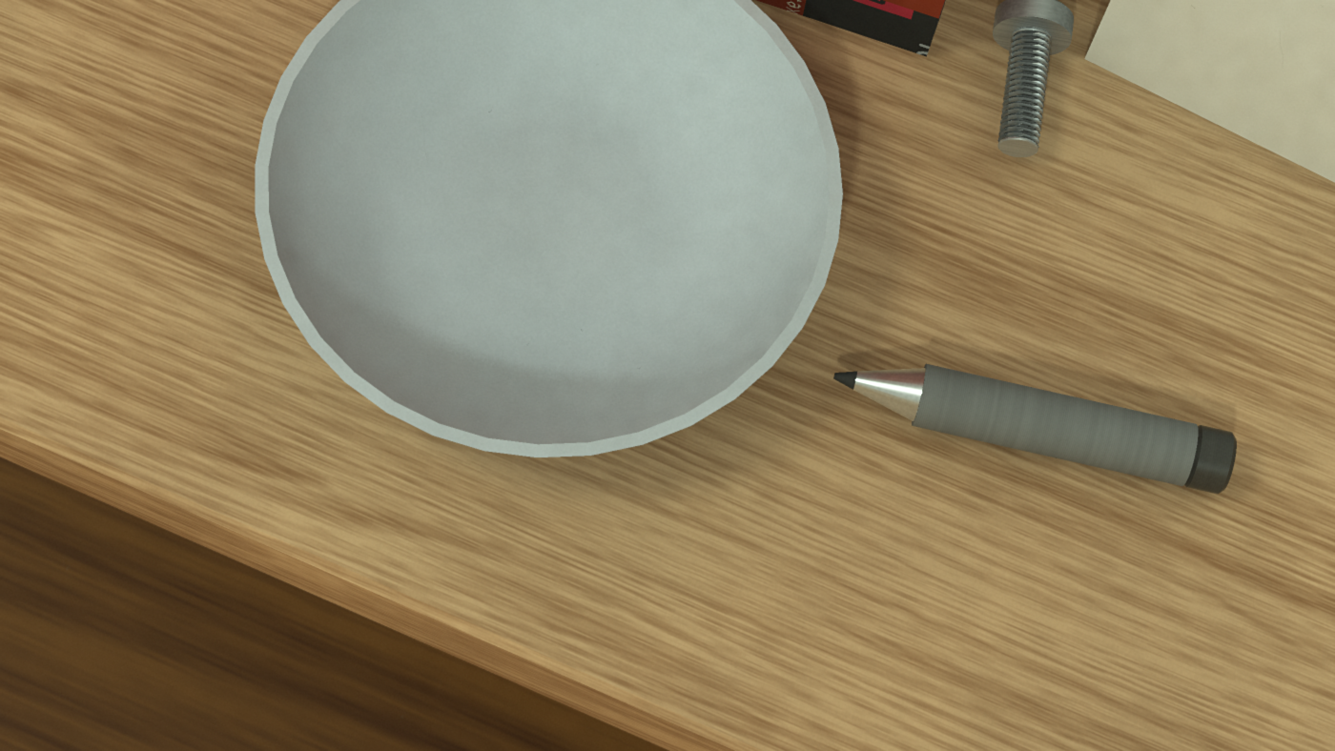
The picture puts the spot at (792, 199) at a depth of 58cm.
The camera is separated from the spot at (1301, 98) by 59cm.
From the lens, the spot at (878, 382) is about 58cm away.
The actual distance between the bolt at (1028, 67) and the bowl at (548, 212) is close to 12cm.
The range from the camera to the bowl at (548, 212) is 59cm.
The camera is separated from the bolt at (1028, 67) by 60cm.
